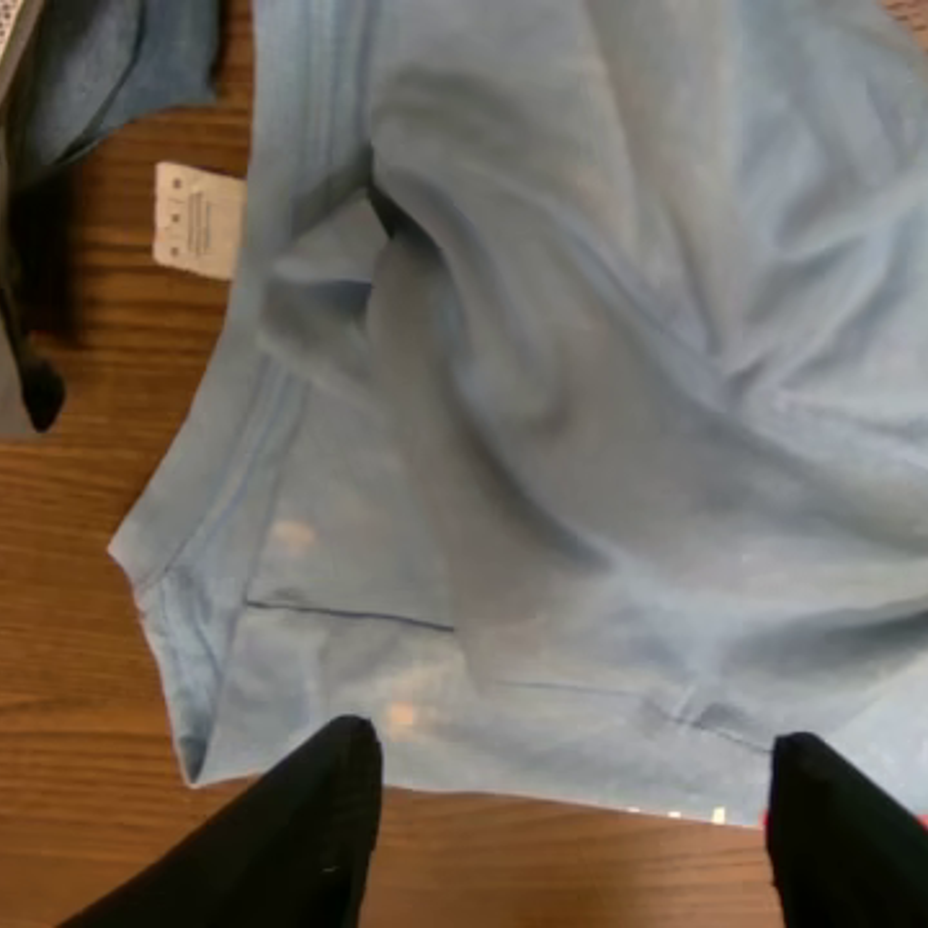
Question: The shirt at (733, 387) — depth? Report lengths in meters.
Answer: 0.224m.

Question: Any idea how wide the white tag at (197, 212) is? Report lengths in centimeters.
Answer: 2.3cm.

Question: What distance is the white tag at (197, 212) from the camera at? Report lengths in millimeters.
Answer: 214mm.

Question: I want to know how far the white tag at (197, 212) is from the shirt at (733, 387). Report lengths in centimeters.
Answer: 14.6cm.

